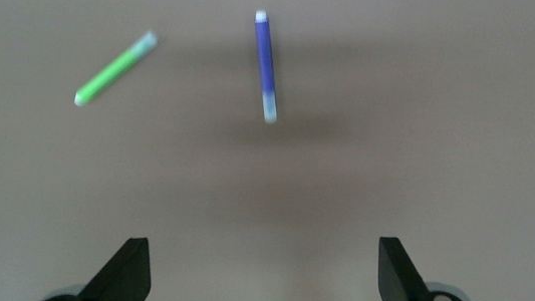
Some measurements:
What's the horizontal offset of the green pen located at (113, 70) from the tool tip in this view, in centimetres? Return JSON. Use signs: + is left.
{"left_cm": 20.7}
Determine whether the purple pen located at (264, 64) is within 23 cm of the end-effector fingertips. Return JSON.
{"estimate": false}
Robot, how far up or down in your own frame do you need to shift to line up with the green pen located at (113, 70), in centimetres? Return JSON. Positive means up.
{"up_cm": 7.0}
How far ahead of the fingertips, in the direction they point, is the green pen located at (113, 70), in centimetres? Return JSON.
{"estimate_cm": 32.1}
